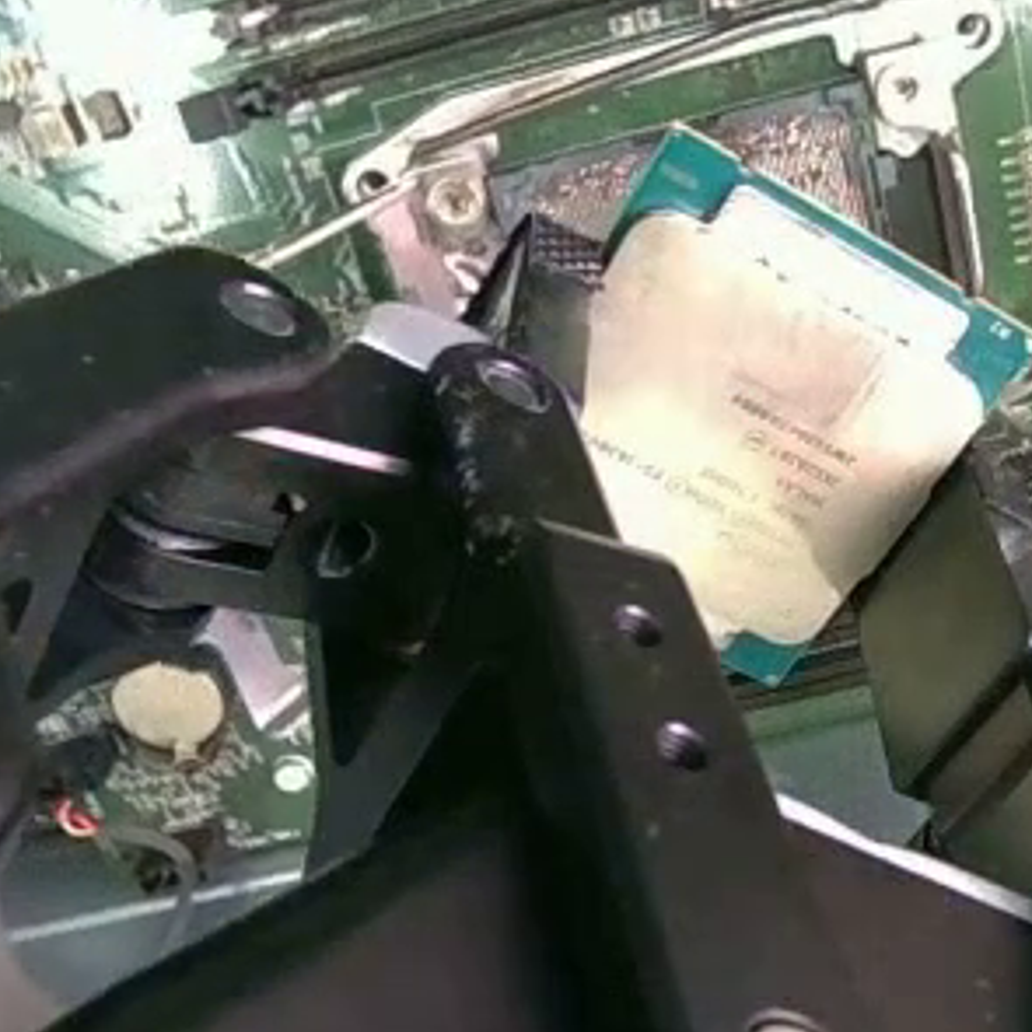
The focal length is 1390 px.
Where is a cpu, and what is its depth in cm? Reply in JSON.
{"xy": [788, 428], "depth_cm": 14.7}
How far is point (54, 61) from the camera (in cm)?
20.7
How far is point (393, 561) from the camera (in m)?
0.111
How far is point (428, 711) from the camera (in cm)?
9.7
